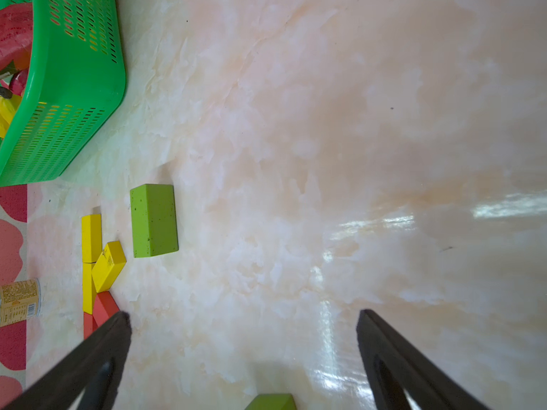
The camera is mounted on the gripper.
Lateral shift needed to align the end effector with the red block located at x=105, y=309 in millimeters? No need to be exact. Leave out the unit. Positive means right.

-164

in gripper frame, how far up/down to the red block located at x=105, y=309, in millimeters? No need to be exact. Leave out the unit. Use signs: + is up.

-162

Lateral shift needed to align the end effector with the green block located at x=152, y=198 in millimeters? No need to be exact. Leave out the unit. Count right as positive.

-82

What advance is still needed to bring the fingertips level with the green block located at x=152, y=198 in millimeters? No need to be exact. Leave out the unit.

130

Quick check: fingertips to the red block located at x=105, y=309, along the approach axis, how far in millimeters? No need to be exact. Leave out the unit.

134

